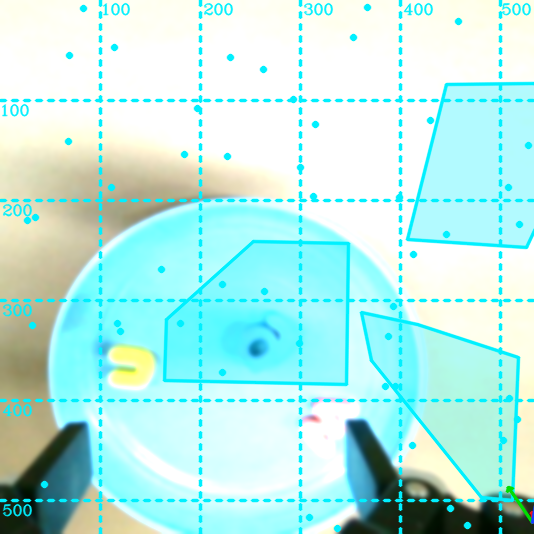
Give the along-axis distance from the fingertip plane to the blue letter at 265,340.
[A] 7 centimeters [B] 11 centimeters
A
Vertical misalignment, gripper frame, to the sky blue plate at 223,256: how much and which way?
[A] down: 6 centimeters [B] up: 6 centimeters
B
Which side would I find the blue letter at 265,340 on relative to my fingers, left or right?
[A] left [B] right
B
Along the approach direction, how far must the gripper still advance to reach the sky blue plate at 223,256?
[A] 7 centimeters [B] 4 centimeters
A
